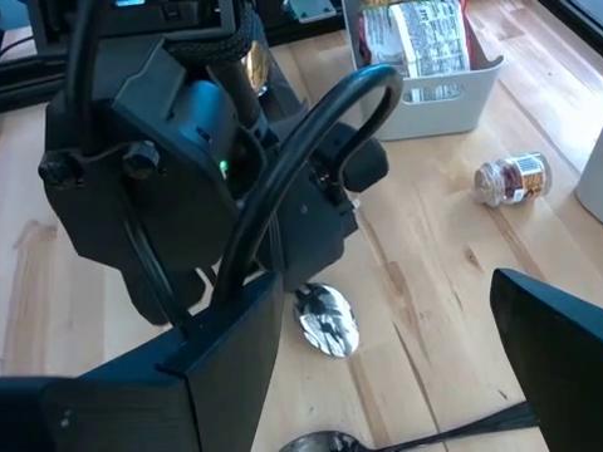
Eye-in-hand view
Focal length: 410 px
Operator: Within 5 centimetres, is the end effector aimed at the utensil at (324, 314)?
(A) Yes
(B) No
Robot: B
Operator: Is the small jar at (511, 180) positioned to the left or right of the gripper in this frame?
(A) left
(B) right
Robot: B
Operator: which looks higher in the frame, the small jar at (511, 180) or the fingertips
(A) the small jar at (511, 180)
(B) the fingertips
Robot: A
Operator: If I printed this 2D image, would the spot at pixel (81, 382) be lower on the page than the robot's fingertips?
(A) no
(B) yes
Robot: B
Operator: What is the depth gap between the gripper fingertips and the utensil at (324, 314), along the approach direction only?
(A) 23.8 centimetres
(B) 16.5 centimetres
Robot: B
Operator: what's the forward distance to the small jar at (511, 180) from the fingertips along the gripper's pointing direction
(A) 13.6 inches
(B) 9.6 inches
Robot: B
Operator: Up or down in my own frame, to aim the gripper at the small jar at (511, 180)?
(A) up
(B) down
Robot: B
